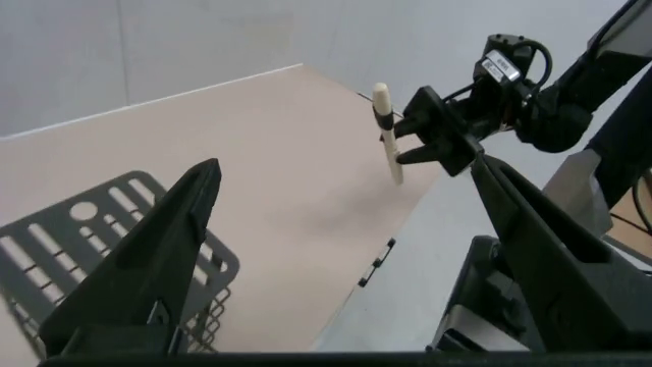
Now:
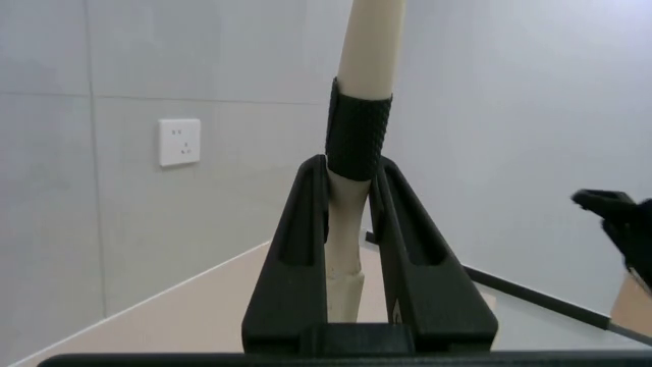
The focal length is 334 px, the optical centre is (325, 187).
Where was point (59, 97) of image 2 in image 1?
out of view
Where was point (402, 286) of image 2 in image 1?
on the gripper
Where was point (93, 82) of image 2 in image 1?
out of view
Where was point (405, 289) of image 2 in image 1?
on the gripper
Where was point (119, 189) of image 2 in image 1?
out of view
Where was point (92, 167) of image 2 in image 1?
out of view
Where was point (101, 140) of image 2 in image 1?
out of view
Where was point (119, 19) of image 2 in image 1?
out of view
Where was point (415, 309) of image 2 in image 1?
on the gripper
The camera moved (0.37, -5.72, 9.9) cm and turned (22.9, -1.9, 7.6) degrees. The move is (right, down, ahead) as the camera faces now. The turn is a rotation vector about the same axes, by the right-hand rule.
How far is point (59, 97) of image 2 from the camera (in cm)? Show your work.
Match in image 1: out of view, so can't triangulate
Depth by eye ≈ 35.9 cm
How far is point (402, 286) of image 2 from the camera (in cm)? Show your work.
Match in image 1: it moves with the camera, so can't triangulate
Depth by eye ≈ 7.5 cm
